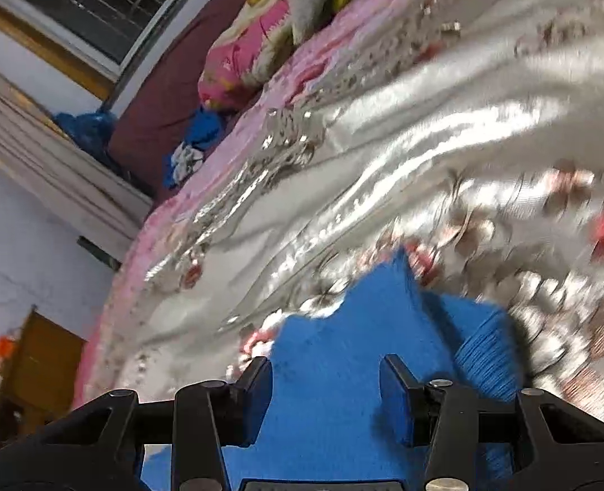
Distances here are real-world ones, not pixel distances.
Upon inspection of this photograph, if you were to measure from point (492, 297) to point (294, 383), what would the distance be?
5.37 inches

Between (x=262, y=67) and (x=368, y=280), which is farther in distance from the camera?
(x=262, y=67)

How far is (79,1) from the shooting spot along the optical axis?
186.5cm

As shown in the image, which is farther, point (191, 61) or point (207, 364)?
point (191, 61)

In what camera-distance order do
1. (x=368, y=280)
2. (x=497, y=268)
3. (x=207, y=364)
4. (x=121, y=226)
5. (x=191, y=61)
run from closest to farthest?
1. (x=497, y=268)
2. (x=368, y=280)
3. (x=207, y=364)
4. (x=191, y=61)
5. (x=121, y=226)

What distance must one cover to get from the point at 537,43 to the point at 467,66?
67 millimetres

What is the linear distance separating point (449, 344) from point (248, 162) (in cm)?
54.6

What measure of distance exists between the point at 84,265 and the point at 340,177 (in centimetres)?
233.2

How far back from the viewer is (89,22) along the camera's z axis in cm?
194.6

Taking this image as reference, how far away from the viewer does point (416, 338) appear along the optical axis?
0.664ft

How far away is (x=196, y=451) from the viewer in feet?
0.22

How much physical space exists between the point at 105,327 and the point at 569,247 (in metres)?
1.11

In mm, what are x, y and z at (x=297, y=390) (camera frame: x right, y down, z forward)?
(-4, 92, 255)

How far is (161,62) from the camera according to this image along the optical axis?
72.27 inches

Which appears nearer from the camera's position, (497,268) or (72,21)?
(497,268)

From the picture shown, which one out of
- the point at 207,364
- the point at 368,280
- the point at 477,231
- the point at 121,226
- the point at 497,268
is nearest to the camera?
the point at 497,268

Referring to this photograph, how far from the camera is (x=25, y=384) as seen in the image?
1.18 metres

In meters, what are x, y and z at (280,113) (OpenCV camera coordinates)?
(-0.032, -0.190, 0.583)

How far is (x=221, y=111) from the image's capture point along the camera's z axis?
161.3 centimetres

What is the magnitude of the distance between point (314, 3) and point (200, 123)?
76.1 centimetres

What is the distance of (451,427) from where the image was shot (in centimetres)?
7.5

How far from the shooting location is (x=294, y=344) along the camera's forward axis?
285mm

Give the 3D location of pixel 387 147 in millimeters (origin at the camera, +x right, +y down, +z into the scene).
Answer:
(70, -81, 337)
